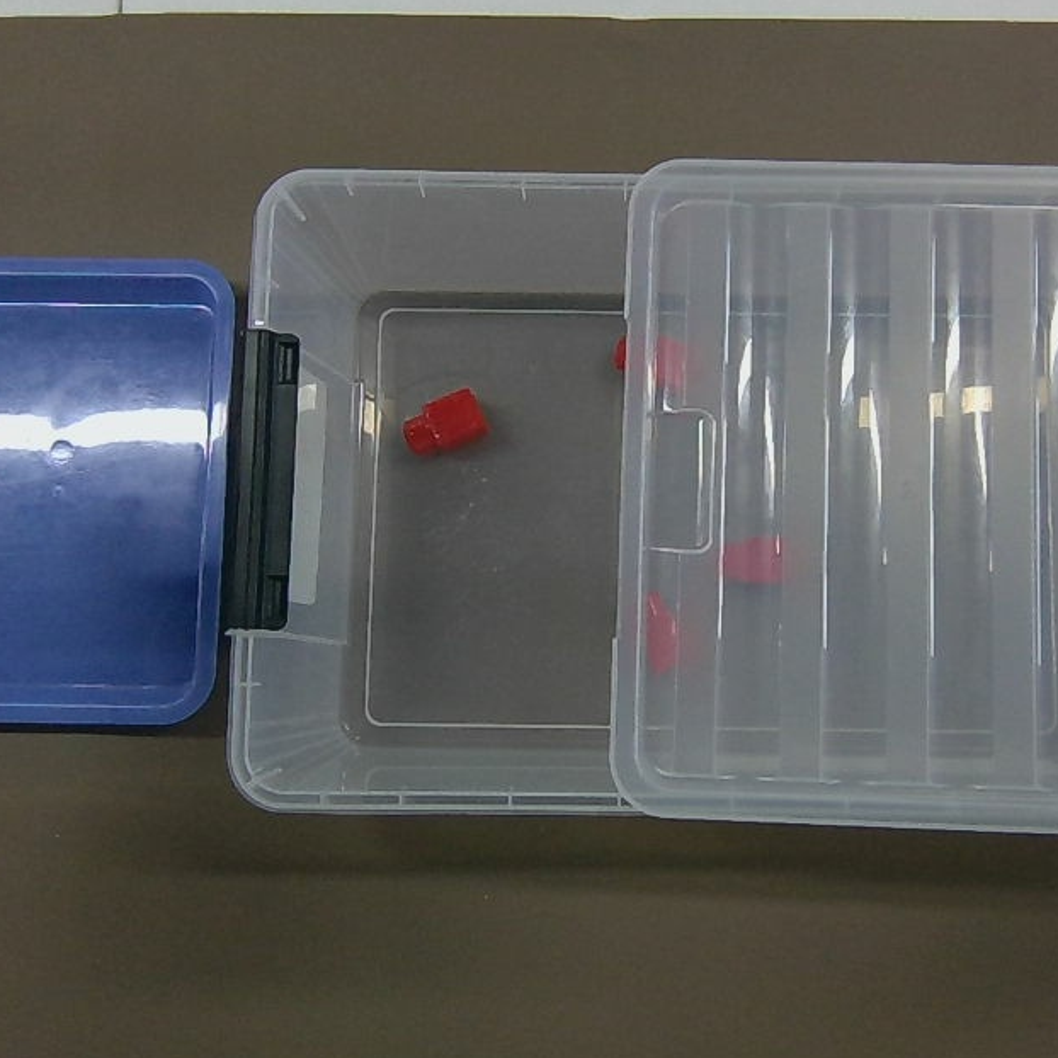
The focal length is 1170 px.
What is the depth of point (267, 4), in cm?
89.7
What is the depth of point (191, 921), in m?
0.822
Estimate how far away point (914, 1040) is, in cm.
81.4
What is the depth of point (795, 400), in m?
0.691
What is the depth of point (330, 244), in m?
0.851
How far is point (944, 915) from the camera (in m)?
0.822
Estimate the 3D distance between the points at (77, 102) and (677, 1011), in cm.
80.5
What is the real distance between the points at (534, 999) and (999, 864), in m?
0.343
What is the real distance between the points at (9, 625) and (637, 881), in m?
0.489
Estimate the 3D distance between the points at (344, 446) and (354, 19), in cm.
33.3
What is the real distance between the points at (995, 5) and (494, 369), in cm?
48.1
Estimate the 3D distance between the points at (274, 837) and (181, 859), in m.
0.067
